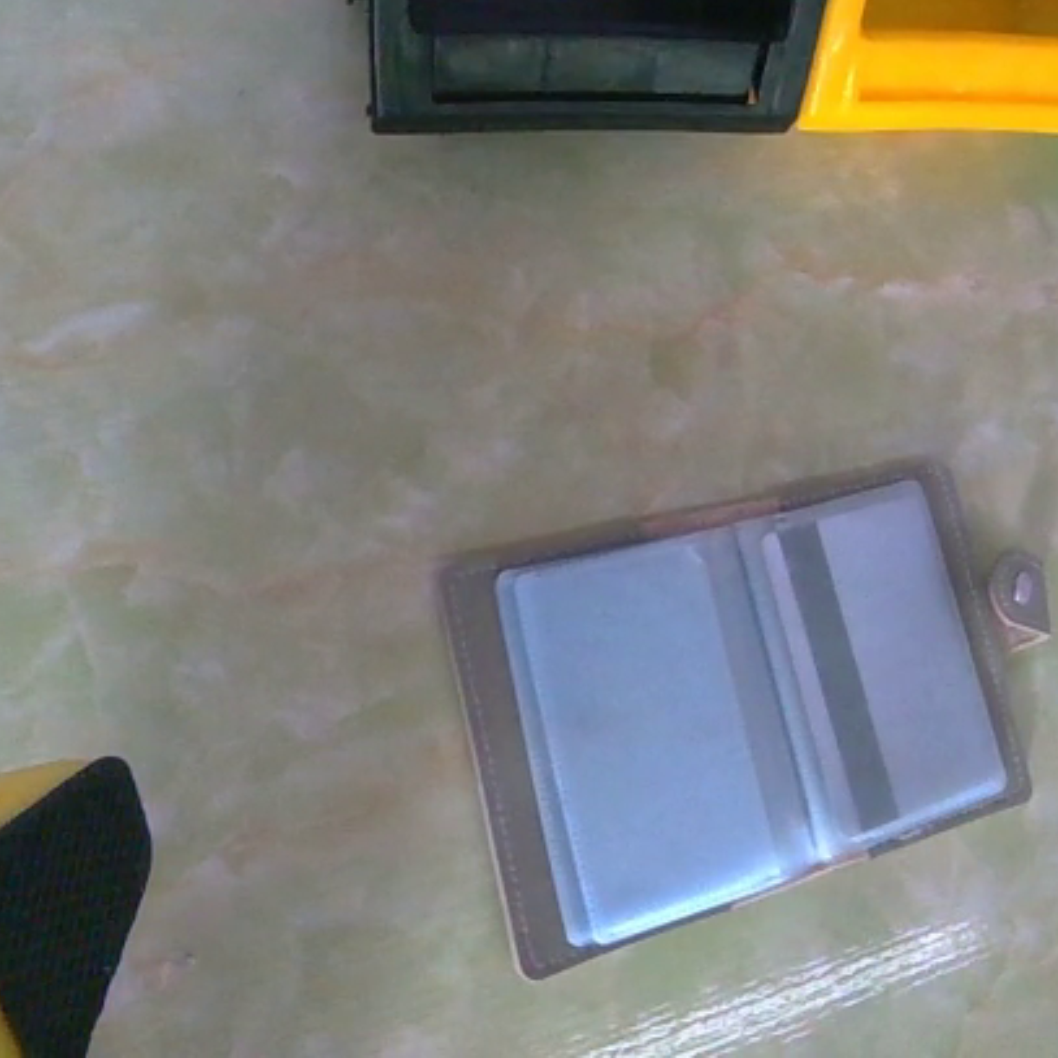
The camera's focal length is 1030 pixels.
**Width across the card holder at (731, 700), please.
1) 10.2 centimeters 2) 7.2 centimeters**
1

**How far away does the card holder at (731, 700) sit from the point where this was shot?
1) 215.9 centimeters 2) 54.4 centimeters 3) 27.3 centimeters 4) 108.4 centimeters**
3

